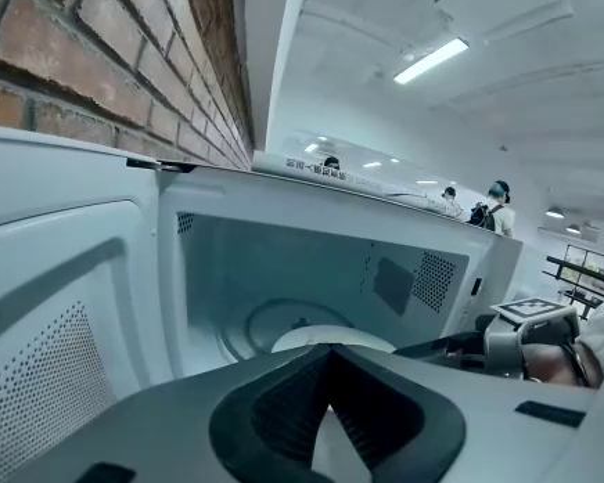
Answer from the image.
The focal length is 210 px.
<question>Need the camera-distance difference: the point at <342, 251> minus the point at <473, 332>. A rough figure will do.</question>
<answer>11 inches</answer>
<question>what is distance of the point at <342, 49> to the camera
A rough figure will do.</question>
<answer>83 inches</answer>
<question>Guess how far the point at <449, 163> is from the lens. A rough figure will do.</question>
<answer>130 inches</answer>
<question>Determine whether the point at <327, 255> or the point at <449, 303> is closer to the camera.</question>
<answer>the point at <449, 303></answer>
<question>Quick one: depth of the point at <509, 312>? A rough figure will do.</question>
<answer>5 inches</answer>
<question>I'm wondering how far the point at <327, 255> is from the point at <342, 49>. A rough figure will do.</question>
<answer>121 inches</answer>
